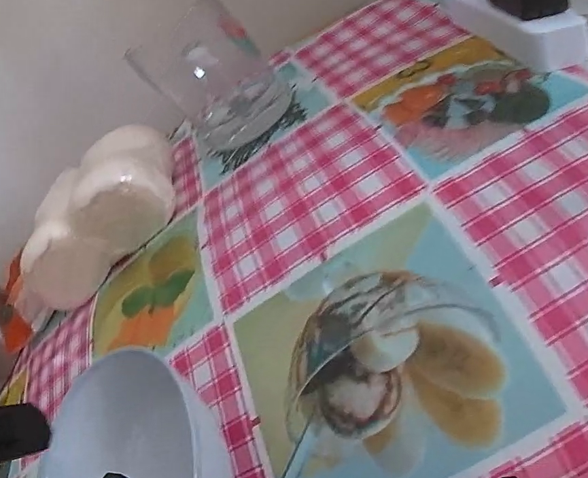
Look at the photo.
Question: What's the 3D distance the surface at 35,249 to the surface at 277,149 (inches)?
Answer: 7.9in

Question: Could you estimate how far the surface at 257,316 is from the camera (inches)?
Answer: 8.0in

Question: How far off is the surface at 384,241 from whoever took this picture (inches)?
Answer: 7.4in

Question: Distance to the surface at 55,177 exceeds distance to the surface at 61,383 by how much (inches)?
Answer: 7.2in

Question: In terms of distance from the camera, by what margin does the surface at 277,149 exceed the surface at 111,389 (inches)?
Answer: 4.9in

Question: What's the 3D distance the surface at 111,389 to the surface at 61,383 (inches)?
Answer: 6.3in

